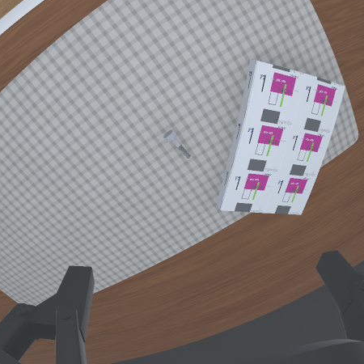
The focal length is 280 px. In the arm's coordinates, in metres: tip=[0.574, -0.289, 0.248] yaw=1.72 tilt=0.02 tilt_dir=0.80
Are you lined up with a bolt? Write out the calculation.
Bolt: pixel (174, 140)
Where the gripper would land: (166, 113)
Gap right in the image ≈ 0.009 m
Gap up in the image ≈ -0.031 m
Image right, in the arm's axes = (cos(yaw), sin(yaw)) = (cos(1.72), sin(1.72)) = (-0.149, 0.989)
Image up, in the arm's axes = (-sin(yaw), cos(yaw)) = (-0.989, -0.149)
Move = gap right × image right + gap up × image up = 0.009 × (-0.149, 0.989) + (-0.031) × (-0.989, -0.149) = (0.029, 0.014) m
Goal = tip + move = (0.574, -0.289) + (0.029, 0.014) = (0.603, -0.275) m
Length of the move = √(0.029² + 0.014²) = 0.032 m
Lined up (within 0.02 m)? 0.032 ≥ 0.02, so no
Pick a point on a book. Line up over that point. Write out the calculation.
Book: pixel (278, 140)
Where the gripper would land: (166, 113)
Gap right in the image ≈ 0.136 m
Gap up in the image ≈ -0.026 m
Image right, in the arm's axes = (cos(yaw), sin(yaw)) = (cos(1.72), sin(1.72)) = (-0.149, 0.989)
Image up, in the arm's axes = (-sin(yaw), cos(yaw)) = (-0.989, -0.149)
Move = gap right × image right + gap up × image up = 0.136 × (-0.149, 0.989) + (-0.026) × (-0.989, -0.149) = (0.005, 0.138) m
Goal = tip + move = (0.574, -0.289) + (0.005, 0.138) = (0.579, -0.151) m
Length of the move = √(0.005² + 0.138²) = 0.138 m
Already lined up (within 0.02 m)? 0.138 ≥ 0.02, so no
